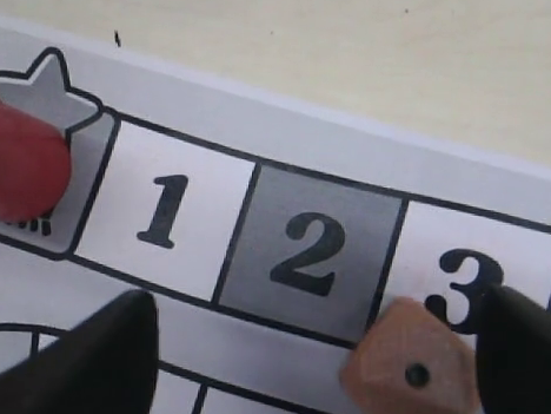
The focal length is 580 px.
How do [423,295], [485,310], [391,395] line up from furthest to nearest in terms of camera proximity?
1. [423,295]
2. [391,395]
3. [485,310]

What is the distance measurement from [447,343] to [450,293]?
30 millimetres

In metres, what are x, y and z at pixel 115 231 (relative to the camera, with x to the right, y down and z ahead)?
(-0.049, 0.008, 0.182)

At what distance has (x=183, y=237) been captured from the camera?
0.179 metres

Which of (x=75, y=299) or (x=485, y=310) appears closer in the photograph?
(x=485, y=310)

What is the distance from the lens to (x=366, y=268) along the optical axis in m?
0.169

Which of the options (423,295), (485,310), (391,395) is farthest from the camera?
(423,295)

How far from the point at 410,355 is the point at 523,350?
1.70 inches

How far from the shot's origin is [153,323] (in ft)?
0.394

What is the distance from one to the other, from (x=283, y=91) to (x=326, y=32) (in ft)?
0.075

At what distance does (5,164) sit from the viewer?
154 mm

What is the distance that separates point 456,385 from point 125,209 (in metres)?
0.108

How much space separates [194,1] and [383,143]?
0.248ft

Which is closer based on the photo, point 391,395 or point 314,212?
point 391,395

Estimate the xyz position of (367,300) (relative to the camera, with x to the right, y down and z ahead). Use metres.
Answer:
(0.027, 0.027, 0.168)

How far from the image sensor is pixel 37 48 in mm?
192

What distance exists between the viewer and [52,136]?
0.590 ft

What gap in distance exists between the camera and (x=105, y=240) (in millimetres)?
182

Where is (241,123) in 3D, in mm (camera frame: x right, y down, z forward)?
(-10, -26, 180)

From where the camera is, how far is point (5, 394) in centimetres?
7.9

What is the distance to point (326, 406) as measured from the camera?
6.58 inches

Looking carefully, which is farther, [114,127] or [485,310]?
[114,127]

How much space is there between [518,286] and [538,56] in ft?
0.222
